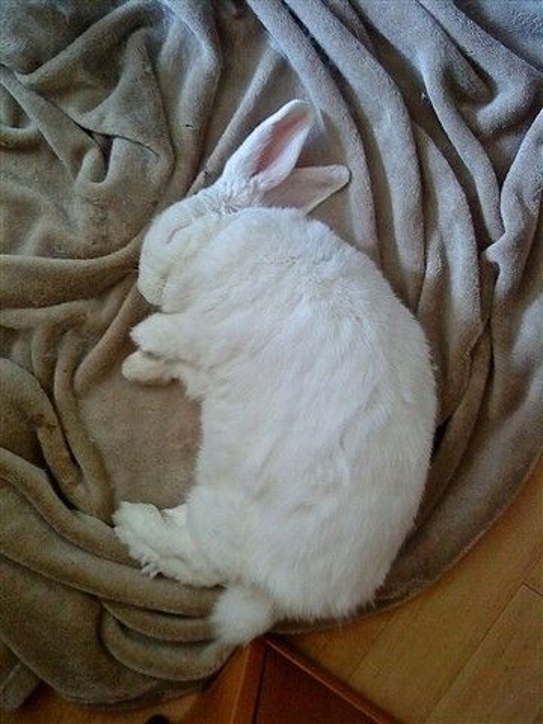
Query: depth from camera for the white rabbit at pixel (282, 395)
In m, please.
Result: Somewhere near 0.864 m.
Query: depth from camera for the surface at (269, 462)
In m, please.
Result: Somewhere near 0.860 m.
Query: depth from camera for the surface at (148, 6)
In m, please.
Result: Somewhere near 1.010 m.
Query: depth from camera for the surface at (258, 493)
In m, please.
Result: Somewhere near 0.865 m.
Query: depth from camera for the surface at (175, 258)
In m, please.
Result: Somewhere near 0.920 m.
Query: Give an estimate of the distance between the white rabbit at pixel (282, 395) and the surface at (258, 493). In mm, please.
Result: They're about 77 mm apart.
